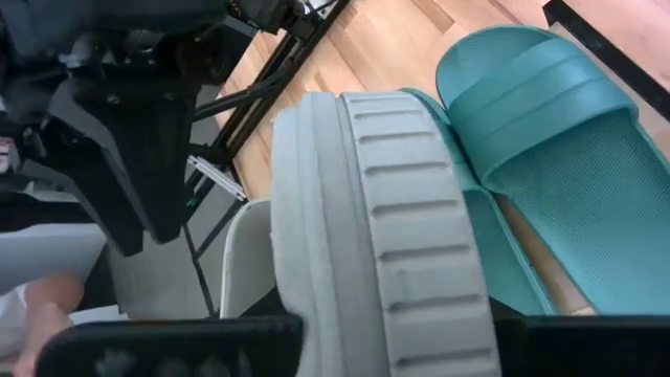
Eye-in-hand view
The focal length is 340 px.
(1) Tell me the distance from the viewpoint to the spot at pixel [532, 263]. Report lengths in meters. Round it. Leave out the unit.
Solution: 0.28
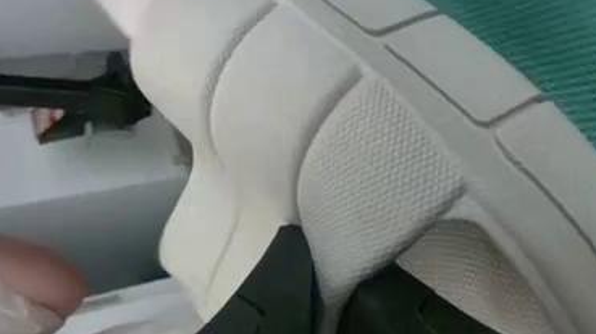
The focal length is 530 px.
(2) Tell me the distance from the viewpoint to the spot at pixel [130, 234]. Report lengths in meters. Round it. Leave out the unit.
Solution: 3.67
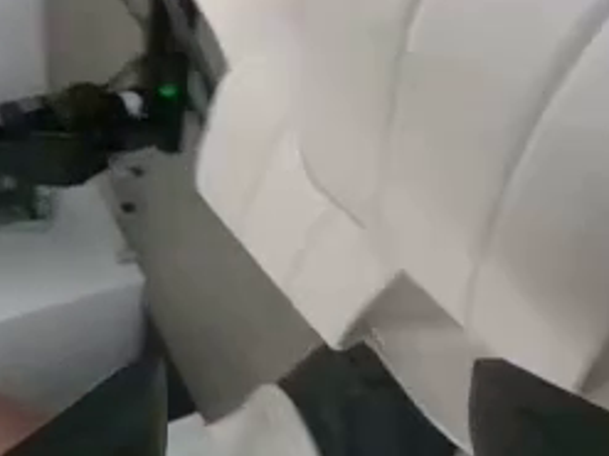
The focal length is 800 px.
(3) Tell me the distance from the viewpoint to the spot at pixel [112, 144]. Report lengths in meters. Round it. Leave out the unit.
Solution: 0.84
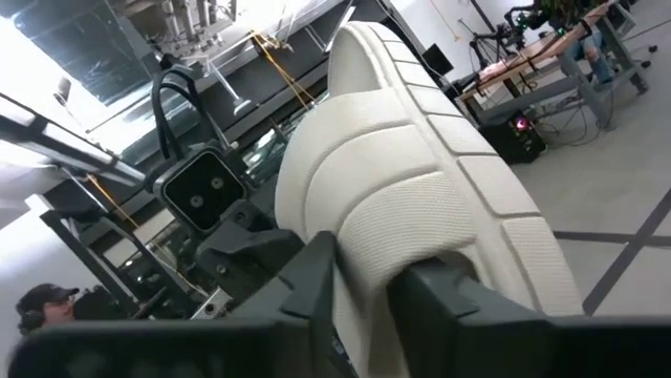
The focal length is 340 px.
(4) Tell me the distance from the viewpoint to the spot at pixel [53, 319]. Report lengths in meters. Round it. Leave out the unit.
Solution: 1.98
